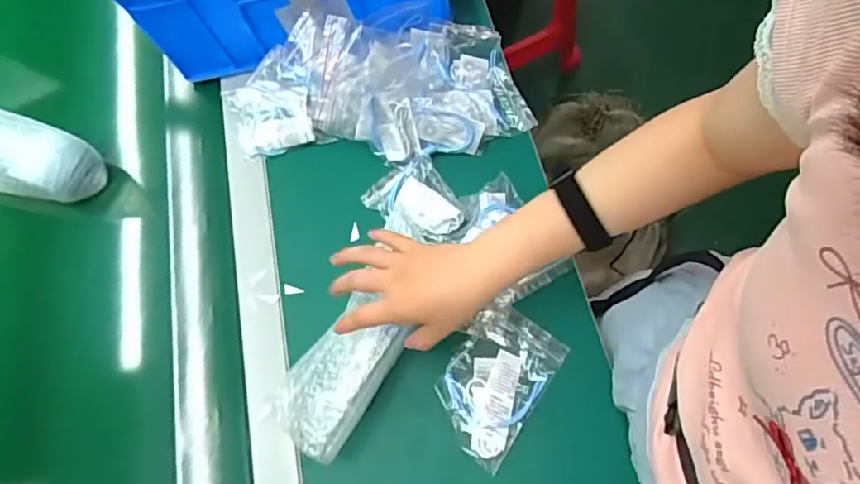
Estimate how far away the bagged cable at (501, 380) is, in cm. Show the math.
Edges: (539, 325), (463, 450)
Physical span ≈ 14.0 cm
Span in pixels = √((539 − 463)² + (450 − 325)²) = 146 px
Focal length ≈ 580 px
Distance from the camera = focal length × physical span / span in pixels = 580 × 14.0 / 146 = 55.6 cm
